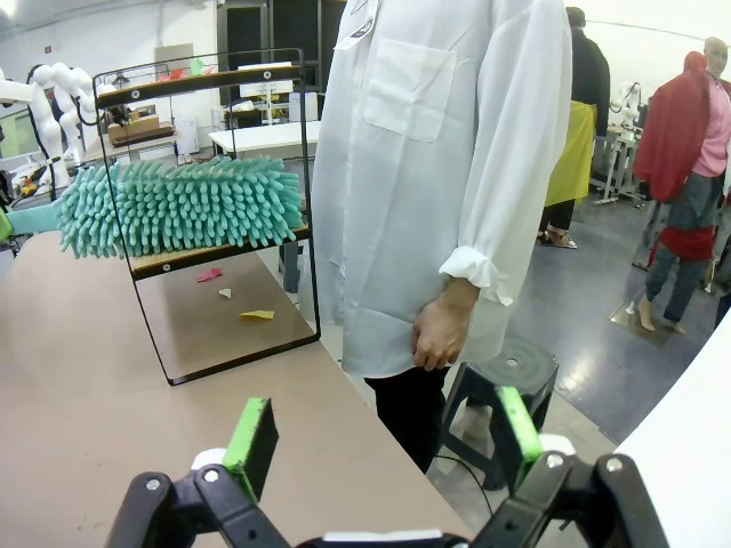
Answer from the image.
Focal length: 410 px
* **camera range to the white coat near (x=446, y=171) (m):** 0.556
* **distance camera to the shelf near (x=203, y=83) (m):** 0.337
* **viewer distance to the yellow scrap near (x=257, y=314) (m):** 0.597
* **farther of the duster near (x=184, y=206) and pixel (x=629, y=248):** pixel (x=629, y=248)
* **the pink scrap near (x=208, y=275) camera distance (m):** 0.702
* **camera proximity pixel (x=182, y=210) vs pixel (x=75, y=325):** pixel (x=182, y=210)
